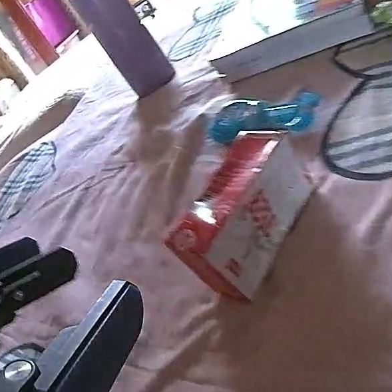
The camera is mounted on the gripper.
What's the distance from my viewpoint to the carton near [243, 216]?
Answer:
It's about 20.9 cm away.
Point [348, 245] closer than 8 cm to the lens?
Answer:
Nope
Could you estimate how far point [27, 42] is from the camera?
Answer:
243.8 cm, roughly.
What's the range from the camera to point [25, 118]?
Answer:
161.4 cm, roughly.
